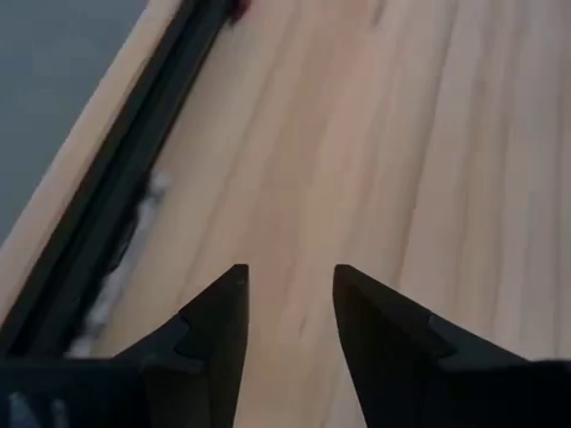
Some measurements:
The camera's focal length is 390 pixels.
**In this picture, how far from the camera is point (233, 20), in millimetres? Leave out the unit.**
213

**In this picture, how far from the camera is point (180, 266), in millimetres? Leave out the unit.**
166

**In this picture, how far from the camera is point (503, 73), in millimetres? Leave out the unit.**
256

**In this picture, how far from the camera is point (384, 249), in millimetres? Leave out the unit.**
195

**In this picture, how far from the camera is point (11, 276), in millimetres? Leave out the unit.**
137

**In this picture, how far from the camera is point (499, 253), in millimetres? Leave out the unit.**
212

